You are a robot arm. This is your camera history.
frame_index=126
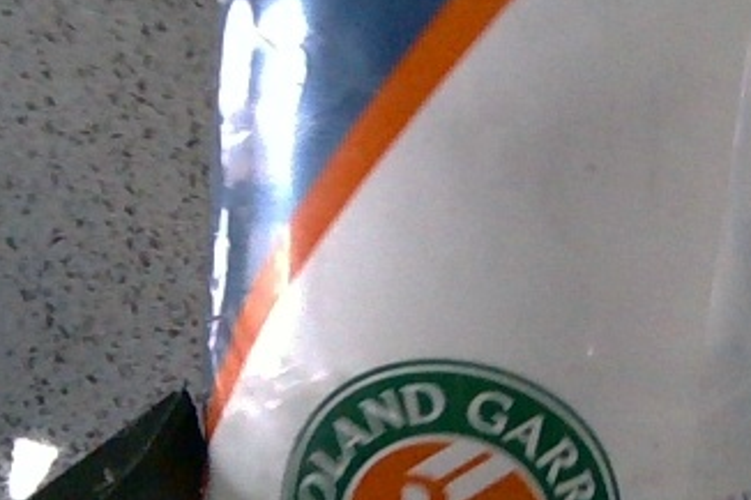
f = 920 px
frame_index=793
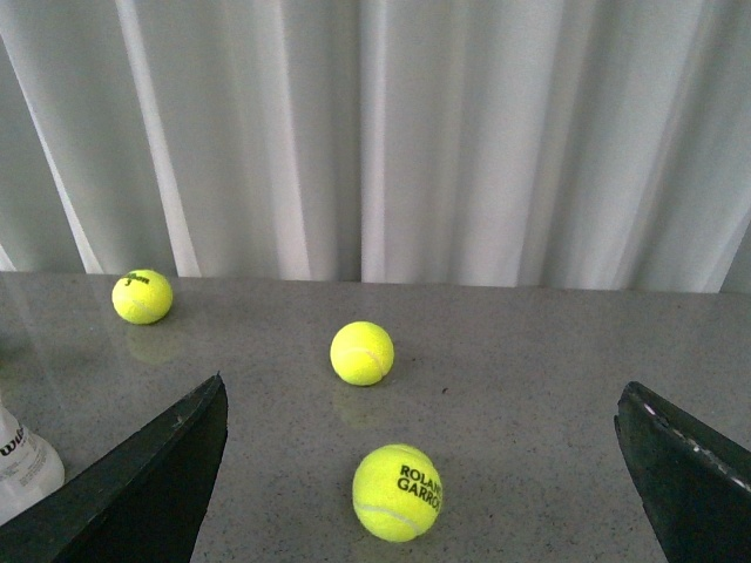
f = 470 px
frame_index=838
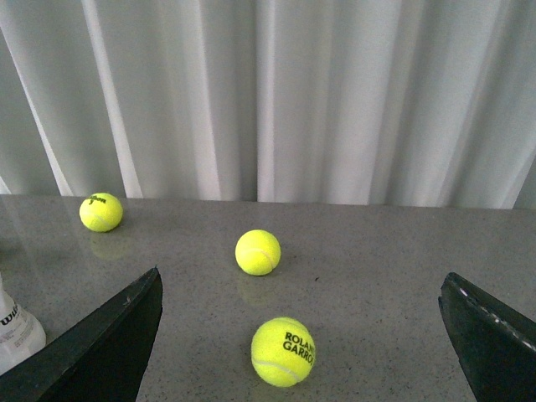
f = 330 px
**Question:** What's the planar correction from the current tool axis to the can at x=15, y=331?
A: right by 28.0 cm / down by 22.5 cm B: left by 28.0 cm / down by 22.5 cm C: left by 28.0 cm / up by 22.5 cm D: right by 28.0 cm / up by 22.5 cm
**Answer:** B: left by 28.0 cm / down by 22.5 cm

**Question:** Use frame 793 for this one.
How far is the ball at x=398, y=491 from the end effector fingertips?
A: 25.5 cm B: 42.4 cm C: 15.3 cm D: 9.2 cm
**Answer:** A: 25.5 cm

